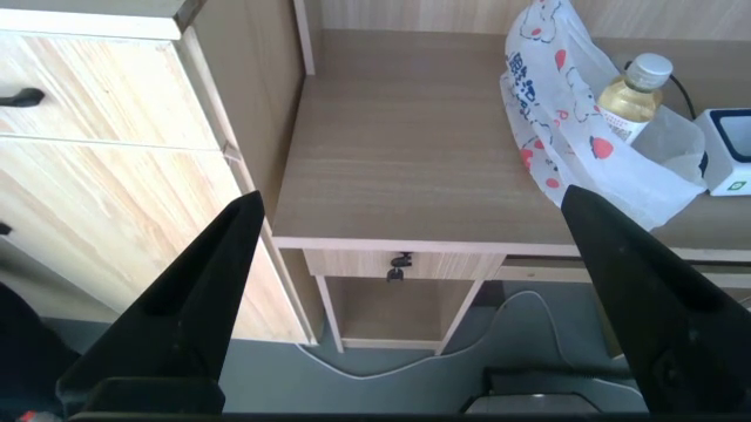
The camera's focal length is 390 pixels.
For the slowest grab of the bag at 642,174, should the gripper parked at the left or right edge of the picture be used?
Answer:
left
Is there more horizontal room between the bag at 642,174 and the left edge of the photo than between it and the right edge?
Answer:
yes
